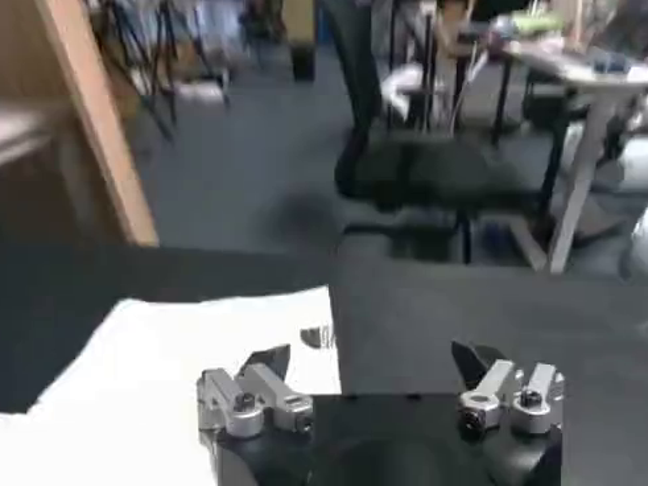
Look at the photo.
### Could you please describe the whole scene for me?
A gripper with silver and black metal parts is at the bottom of the view, above a dark surface with a white, sheet-like item lying on the left. Beyond it is a blurry room with a grey floor, a dark chair and a cluttered desk on the right. Some dark tripod-like stands are visible in the background on the left.

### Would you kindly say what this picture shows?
It shows a gripper over a dark surface with a white item on it, with a cluttered, blurry workspace behind.

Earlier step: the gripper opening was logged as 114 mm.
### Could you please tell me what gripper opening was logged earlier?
114 mm

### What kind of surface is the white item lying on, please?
A dark, flat surface

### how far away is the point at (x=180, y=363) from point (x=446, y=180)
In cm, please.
121.7

